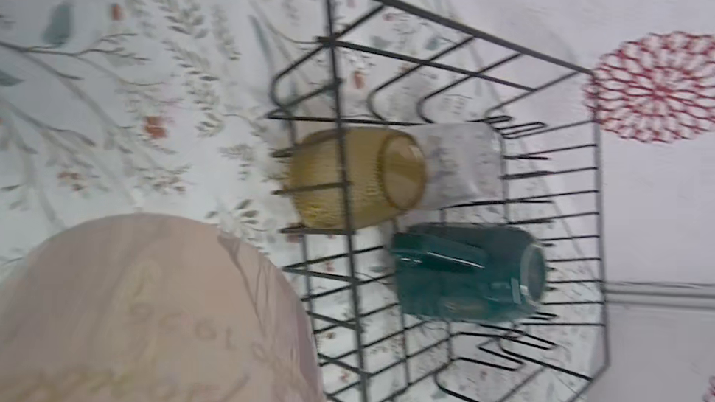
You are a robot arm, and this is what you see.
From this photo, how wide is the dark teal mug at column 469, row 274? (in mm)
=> around 73mm
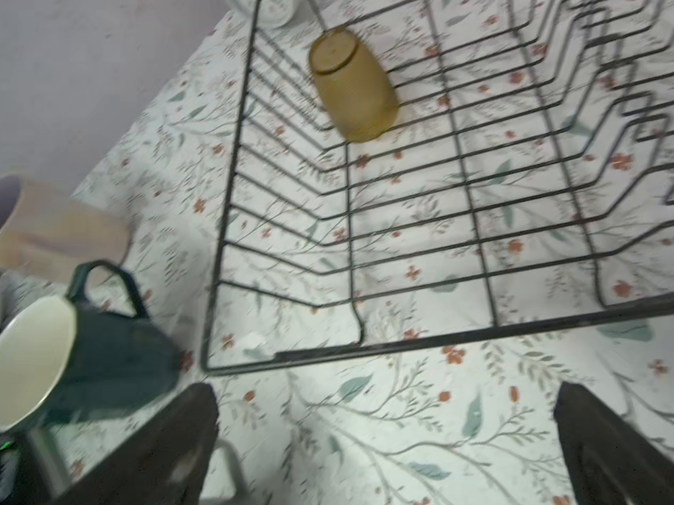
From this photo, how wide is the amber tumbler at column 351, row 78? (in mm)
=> around 62mm
